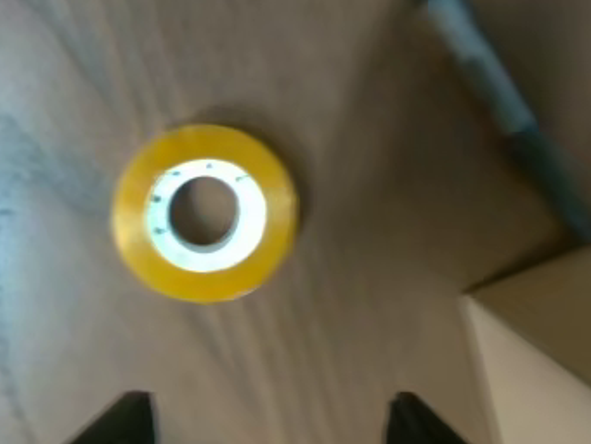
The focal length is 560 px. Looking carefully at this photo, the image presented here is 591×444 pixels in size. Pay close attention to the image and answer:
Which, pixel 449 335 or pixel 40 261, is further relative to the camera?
pixel 449 335

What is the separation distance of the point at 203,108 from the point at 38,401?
11.7 cm

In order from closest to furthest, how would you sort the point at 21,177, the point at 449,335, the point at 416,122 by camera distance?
the point at 21,177
the point at 416,122
the point at 449,335

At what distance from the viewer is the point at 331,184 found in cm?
19.8

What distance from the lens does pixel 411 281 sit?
212 mm

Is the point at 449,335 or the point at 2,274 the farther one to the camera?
the point at 449,335

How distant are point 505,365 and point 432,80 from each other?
0.104 m

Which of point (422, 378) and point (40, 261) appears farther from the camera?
point (422, 378)

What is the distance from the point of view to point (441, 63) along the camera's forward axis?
196 mm

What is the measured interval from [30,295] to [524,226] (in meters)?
0.180

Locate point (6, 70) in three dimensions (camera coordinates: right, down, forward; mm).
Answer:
(-89, -46, 167)

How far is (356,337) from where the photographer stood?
0.213 meters

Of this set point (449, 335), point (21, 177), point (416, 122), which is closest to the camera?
point (21, 177)

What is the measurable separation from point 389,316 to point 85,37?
143 millimetres

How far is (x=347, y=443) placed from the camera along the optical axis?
22.2 cm

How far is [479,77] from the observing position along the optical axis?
0.200 metres

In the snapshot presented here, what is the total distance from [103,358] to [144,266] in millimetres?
45

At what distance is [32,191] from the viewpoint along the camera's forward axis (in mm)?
176

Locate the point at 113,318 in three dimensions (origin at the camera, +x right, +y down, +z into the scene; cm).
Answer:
(-6.3, 3.3, 19.1)

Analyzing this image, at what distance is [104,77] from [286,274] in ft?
0.295

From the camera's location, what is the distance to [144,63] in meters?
0.175

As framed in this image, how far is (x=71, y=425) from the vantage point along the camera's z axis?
196 millimetres

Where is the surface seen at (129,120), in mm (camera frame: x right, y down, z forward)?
(-54, -33, 178)
